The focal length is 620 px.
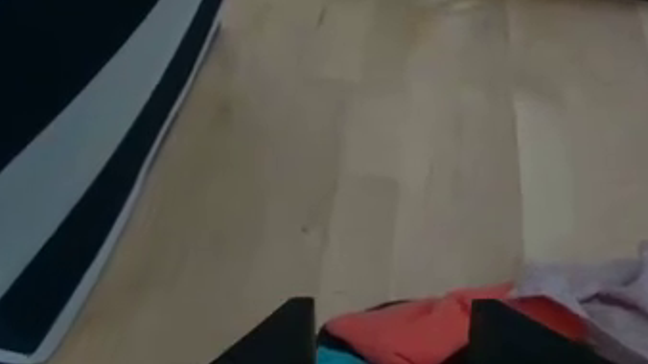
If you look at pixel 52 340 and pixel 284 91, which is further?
pixel 284 91

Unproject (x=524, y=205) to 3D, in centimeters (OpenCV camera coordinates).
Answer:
(14.0, 1.7, 43.1)

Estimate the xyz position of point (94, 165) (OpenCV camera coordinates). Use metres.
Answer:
(-0.112, -0.008, 0.306)

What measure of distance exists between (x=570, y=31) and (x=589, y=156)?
0.542 feet

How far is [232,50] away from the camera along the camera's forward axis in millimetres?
532

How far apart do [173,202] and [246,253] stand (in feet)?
0.22

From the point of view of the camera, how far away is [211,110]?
481mm

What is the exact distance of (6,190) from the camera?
9.30 inches

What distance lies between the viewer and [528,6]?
60.3 centimetres

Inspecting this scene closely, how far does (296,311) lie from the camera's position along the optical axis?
9.8cm

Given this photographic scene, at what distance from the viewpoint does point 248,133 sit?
0.47m

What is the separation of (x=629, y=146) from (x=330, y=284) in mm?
270

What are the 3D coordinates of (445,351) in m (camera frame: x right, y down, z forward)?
(0.058, 0.081, 0.291)

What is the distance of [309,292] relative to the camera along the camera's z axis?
0.38 metres

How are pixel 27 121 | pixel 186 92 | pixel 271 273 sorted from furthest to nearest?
1. pixel 186 92
2. pixel 271 273
3. pixel 27 121

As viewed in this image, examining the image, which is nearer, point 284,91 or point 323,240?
point 323,240

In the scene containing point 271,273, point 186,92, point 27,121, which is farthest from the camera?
point 186,92

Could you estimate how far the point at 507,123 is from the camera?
1.602 ft

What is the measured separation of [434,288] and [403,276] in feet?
0.07

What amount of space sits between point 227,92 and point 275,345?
428 millimetres

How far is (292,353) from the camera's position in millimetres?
81

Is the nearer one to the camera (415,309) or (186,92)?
(415,309)

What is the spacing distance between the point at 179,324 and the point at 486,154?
0.831 feet
